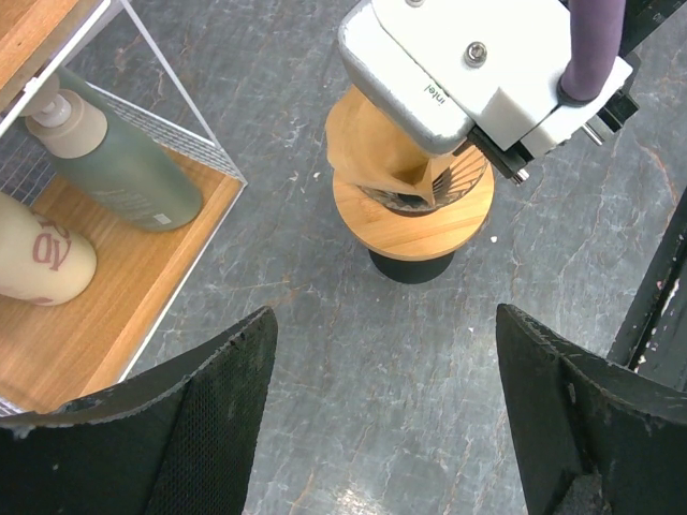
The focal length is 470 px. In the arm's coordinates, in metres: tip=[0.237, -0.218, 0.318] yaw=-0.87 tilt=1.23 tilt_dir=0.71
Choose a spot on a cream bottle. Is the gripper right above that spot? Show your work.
Cream bottle: at (1, 249)
Where the gripper would land: (402, 389)
Error right in the picture ≈ -0.311 m
Error up in the picture ≈ 0.096 m
Picture right, in the arm's axes = (cos(yaw), sin(yaw)) = (cos(-0.87), sin(-0.87)) = (0.645, -0.764)
Picture up, in the arm's axes = (-sin(yaw), cos(yaw)) = (0.764, 0.645)
Move = error right * picture right + error up * picture up = -0.311 * (0.645, -0.764) + 0.096 * (0.764, 0.645) = (-0.127, 0.300) m
Goal = tip + move = (0.237, -0.218) + (-0.127, 0.300) = (0.110, 0.082) m
Distance to move = sqrt((-0.127)^2 + 0.300^2) = 0.326 m
Lined up (within 0.02 m)? 0.326 >= 0.02, so no
